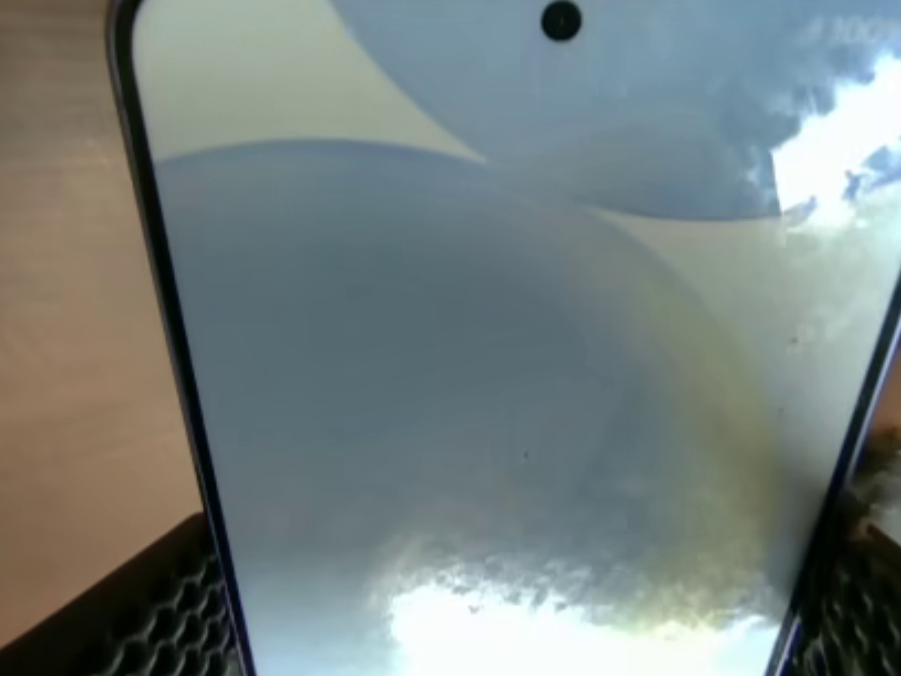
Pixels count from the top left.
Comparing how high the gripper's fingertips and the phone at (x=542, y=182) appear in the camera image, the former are lower.
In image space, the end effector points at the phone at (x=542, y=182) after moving up.
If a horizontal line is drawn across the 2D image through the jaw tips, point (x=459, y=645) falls below it.
